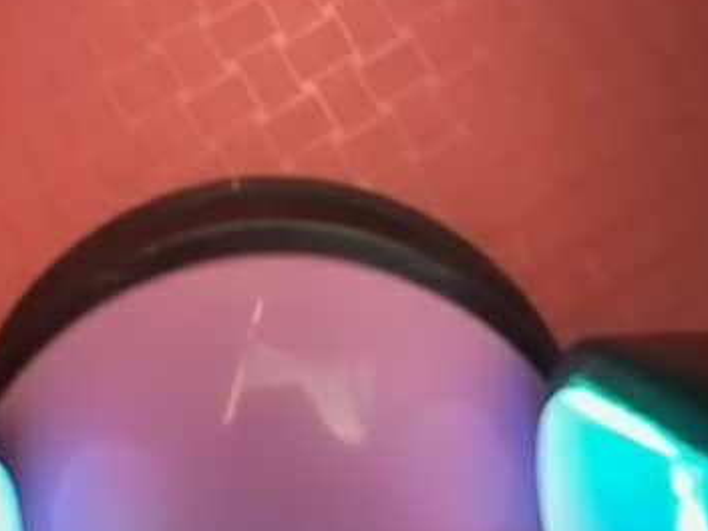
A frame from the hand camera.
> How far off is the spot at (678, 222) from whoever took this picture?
About 0.121 metres.
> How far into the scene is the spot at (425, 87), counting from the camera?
About 0.110 metres.
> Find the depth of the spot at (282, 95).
About 0.106 metres.
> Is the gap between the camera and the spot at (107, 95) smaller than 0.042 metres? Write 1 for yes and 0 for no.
0
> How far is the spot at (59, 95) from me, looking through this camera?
About 0.100 metres.
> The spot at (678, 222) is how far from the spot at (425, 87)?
About 0.051 metres.
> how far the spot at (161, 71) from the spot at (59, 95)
About 0.017 metres.
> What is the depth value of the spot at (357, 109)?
About 0.109 metres.
